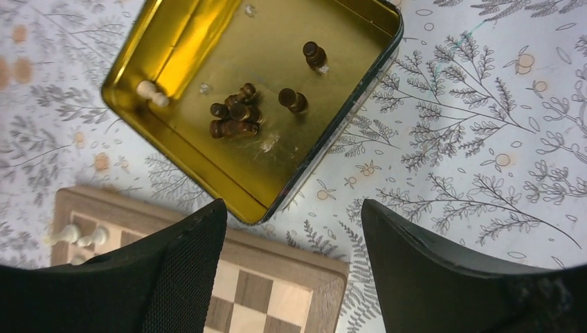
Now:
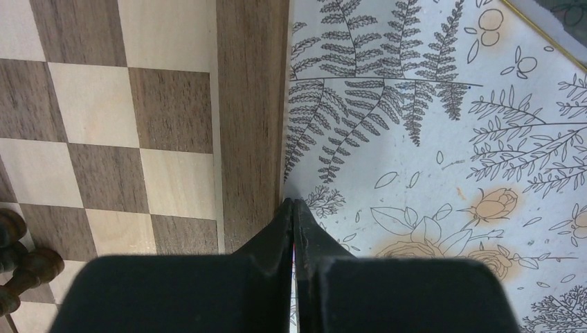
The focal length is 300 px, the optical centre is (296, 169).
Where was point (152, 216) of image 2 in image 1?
out of view
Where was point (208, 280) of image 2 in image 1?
on the gripper
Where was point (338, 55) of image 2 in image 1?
[361, 272]
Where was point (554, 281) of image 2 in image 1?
out of view
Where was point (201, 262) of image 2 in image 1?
on the gripper
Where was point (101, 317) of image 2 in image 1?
on the gripper
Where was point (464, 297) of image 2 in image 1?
on the gripper
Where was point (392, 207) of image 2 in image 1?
out of view
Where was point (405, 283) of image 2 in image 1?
on the gripper
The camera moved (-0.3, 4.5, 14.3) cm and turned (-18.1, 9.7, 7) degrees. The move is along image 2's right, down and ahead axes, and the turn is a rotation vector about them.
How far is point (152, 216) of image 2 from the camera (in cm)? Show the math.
Same point in image 1: out of view, so can't triangulate
Depth by eye ≈ 13.2 cm
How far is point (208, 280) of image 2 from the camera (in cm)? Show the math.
Same point in image 1: it moves with the camera, so can't triangulate
Depth by eye ≈ 3.2 cm
